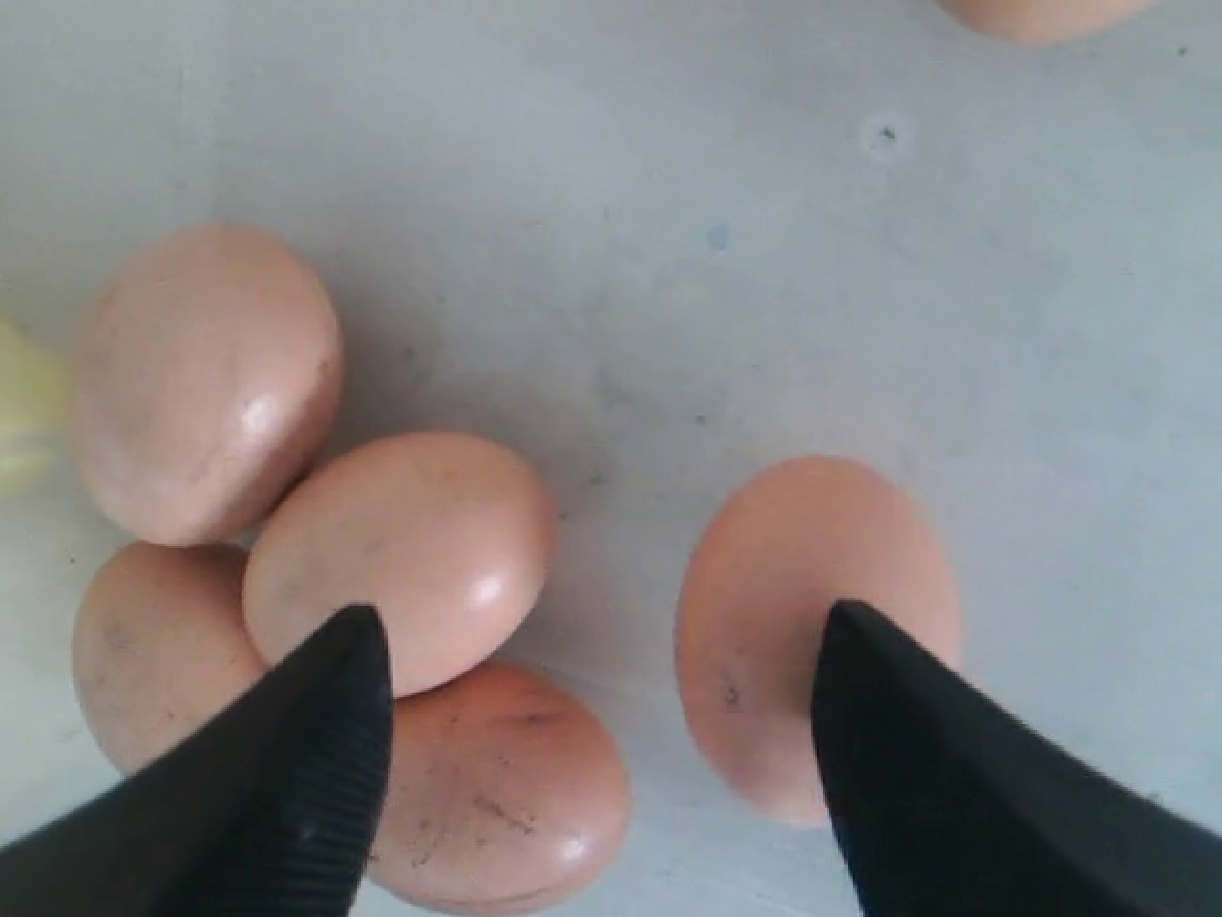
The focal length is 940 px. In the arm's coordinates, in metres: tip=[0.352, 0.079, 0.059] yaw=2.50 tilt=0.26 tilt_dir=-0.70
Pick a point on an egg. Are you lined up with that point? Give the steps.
Egg: at (821, 530)
Going straight down, the gripper lands at: (685, 483)
Gap right in the image ≈ 0.025 m
Gap up in the image ≈ 0.013 m (measured parallel to the ground, though from here the point appears below the landing spot)
Image right, in the arm's axes = (cos(yaw), sin(yaw)) = (cos(2.50), sin(2.50)) = (-0.801, 0.598)
Image up, in the arm's axes = (-sin(yaw), cos(yaw)) = (-0.598, -0.801)
Move = gap right × image right + gap up × image up = 0.025 × (-0.801, 0.598) + 0.013 × (-0.598, -0.801) = (-0.028, 0.005) m
Target = tip + move = (0.352, 0.079) + (-0.028, 0.005) = (0.324, 0.084) m
Length of the move = √((-0.028)² + 0.005²) = 0.028 m
Lined up (within 0.02 m)? 0.028 ≥ 0.02, so no
